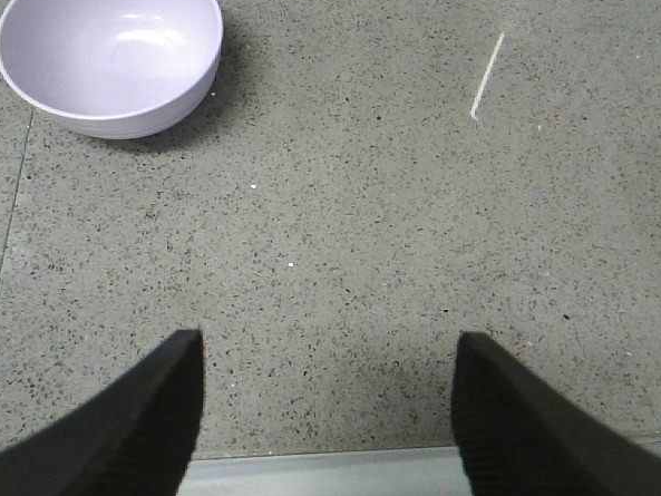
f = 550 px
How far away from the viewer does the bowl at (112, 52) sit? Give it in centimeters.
Around 38.3 cm
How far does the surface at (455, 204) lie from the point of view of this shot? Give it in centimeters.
Around 36.4 cm
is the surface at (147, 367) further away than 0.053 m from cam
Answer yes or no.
Yes
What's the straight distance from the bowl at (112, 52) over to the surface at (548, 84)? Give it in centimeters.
Around 31.4 cm
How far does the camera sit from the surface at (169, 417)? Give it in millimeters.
Around 97 mm
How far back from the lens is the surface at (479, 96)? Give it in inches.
Around 15.8 in
